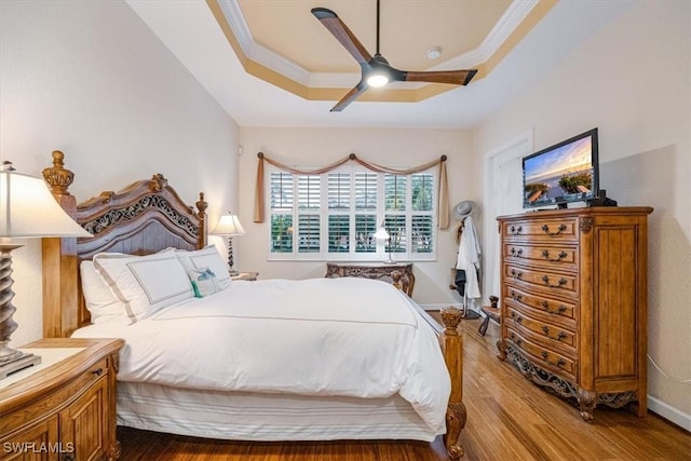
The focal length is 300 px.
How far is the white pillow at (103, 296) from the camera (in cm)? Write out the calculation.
Edges: (89, 260), (110, 322)
Physical size ≈ 36.7 cm
Size in the image = √((110 − 89)² + (322 − 260)²) = 65 px
Depth = focal length × physical size / size in the image = 300 × 36.7 / 65 = 169.4 cm
